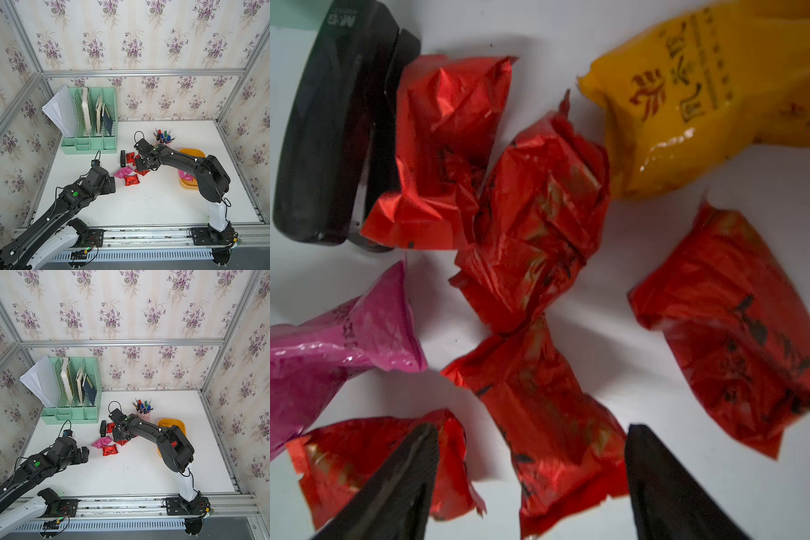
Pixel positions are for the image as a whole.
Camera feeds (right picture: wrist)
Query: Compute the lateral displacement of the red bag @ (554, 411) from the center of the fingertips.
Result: right by 11 millimetres
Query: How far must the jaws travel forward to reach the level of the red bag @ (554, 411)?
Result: 22 millimetres
